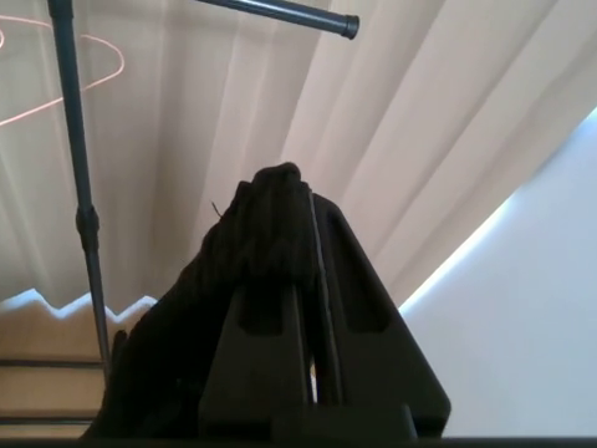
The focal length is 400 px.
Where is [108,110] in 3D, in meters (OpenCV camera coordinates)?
(-0.375, -0.226, 0.777)

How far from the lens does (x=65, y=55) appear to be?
425 mm

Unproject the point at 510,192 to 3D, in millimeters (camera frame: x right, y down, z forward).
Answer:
(532, -80, 1063)

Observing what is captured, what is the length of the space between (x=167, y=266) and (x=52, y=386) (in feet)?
1.623

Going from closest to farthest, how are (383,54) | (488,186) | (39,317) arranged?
(383,54) → (488,186) → (39,317)

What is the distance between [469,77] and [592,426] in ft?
2.396

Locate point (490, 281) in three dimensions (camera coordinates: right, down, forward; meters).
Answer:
(0.523, 0.158, 1.151)

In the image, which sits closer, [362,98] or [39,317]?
[362,98]

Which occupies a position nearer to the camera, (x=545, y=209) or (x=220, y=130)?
(x=220, y=130)

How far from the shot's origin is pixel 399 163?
965 millimetres

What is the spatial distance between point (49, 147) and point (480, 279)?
45.77 inches

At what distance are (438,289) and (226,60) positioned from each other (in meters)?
1.006

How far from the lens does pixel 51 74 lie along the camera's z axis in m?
0.734

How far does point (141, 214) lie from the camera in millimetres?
1041

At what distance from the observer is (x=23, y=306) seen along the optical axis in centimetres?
128.9

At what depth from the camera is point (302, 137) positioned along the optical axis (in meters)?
0.873

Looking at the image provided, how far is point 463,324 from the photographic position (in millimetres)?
1229

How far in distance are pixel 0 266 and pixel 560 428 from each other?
58.64 inches

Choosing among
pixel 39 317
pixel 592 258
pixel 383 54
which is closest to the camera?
pixel 383 54

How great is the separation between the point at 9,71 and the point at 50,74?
6.8cm

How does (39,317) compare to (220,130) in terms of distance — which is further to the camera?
(39,317)

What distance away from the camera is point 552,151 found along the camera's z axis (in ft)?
3.159

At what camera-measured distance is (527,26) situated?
2.406 feet
